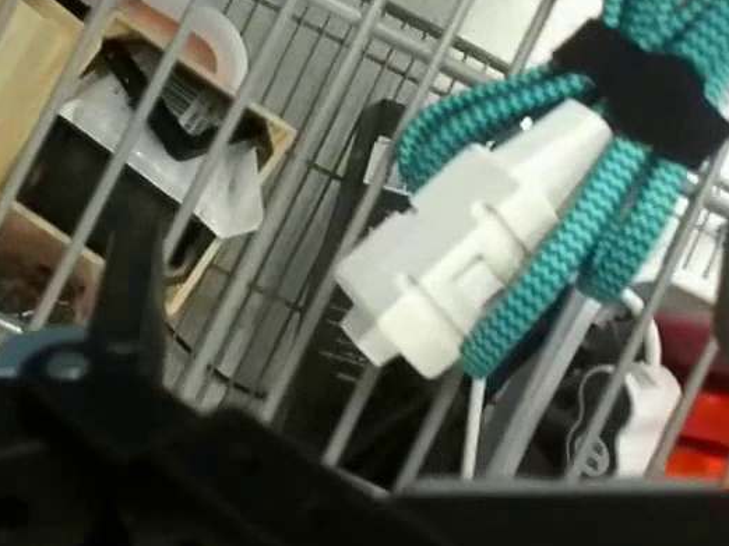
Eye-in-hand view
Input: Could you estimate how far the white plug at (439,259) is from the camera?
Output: about 22.9 cm
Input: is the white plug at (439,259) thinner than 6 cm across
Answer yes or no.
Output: yes
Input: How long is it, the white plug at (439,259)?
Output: about 7.6 cm
